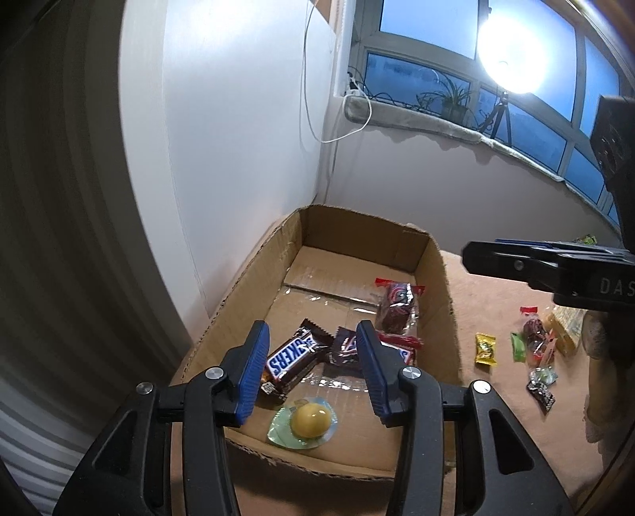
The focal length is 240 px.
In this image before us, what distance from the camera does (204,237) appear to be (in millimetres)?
208

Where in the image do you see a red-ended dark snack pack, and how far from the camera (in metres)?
(399, 306), 0.211 metres

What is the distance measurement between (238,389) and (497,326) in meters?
0.32

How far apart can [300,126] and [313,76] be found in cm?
12.4

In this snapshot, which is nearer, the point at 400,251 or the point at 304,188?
the point at 400,251

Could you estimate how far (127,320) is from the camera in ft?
0.73

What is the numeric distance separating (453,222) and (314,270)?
0.66 m

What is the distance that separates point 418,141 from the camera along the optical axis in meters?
0.60

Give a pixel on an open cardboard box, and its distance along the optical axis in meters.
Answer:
(441,278), 0.217 meters

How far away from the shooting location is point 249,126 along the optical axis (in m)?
0.23

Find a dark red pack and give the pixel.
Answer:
(534, 334)

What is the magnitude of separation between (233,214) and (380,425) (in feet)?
0.82

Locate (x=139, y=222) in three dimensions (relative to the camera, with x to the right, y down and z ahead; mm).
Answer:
(-102, -24, 117)

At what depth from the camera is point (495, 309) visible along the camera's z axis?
0.871ft

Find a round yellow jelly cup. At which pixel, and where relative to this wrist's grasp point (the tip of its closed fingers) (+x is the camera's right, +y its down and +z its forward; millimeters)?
(312, 421), offset (0, 73, 11)

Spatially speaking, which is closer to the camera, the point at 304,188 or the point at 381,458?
the point at 381,458

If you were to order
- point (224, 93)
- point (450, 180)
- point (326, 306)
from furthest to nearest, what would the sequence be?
point (450, 180) > point (326, 306) > point (224, 93)

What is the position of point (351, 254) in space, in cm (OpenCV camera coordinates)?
(5.0, -1.2, 31.3)

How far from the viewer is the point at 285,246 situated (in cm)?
26.5

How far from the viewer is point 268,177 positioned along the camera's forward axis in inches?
12.84

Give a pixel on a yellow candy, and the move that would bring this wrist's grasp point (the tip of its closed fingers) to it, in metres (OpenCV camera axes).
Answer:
(486, 349), offset (0.195, 0.062, 0.079)

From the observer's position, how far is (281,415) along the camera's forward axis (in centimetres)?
15.2
